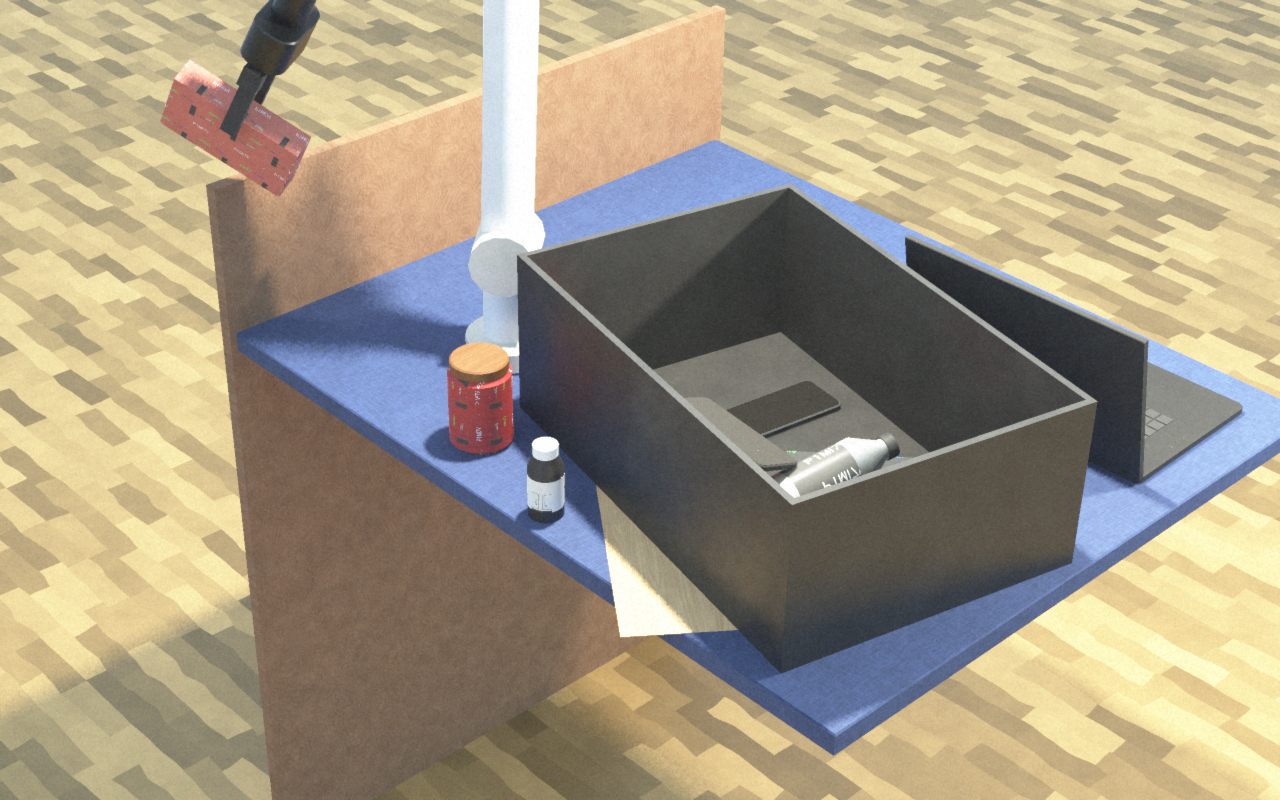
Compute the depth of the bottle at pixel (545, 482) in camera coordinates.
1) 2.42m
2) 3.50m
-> 1) 2.42m
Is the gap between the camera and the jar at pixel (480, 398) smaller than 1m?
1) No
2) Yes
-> 1) No
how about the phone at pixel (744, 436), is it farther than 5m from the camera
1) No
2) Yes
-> 1) No
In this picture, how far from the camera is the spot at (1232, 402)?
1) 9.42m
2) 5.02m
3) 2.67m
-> 3) 2.67m
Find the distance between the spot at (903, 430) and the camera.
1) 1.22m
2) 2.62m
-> 2) 2.62m
